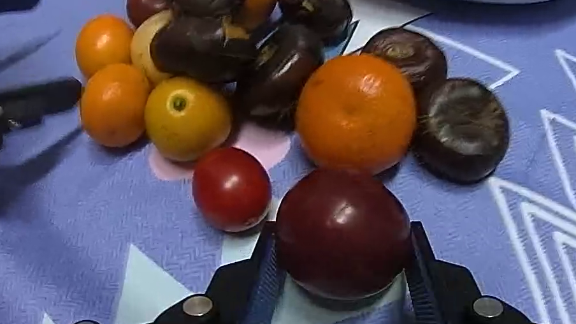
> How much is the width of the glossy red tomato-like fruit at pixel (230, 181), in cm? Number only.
2.7
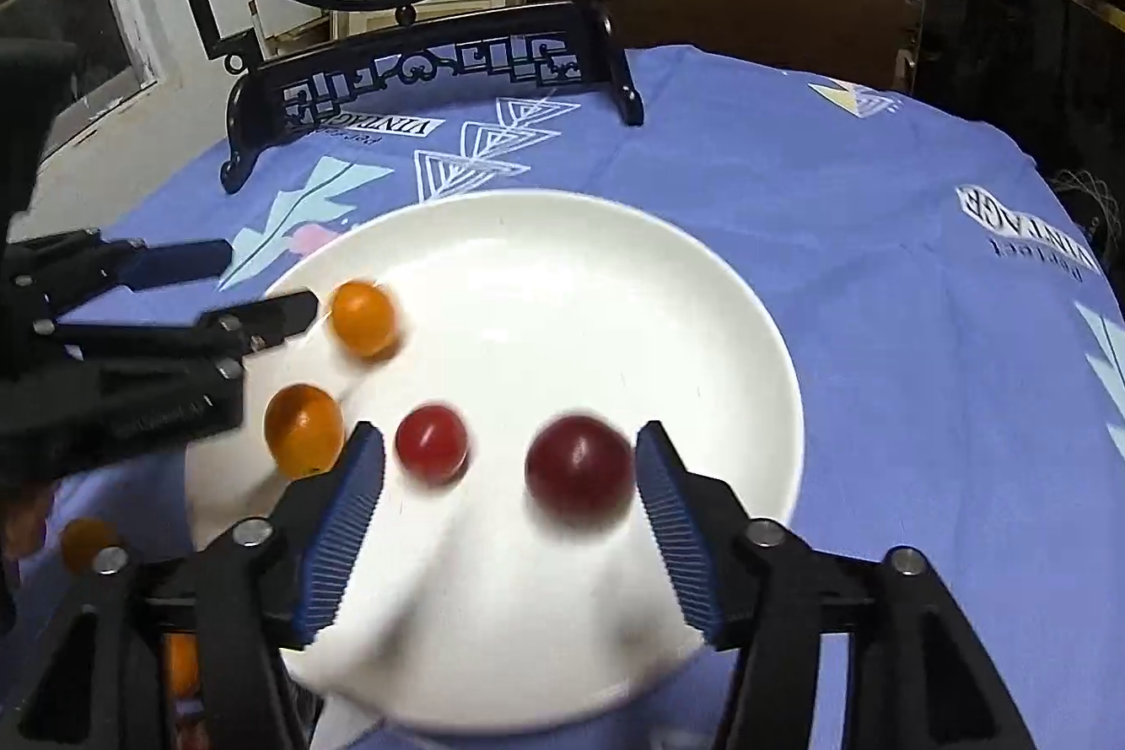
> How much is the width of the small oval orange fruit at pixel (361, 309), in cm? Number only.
3.0
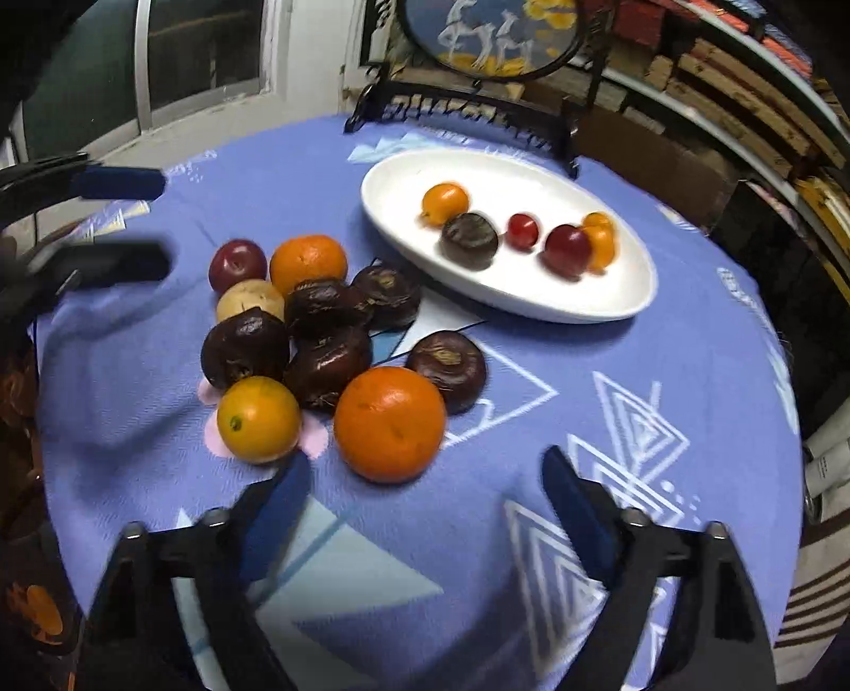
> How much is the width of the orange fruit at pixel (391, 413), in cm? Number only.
4.0
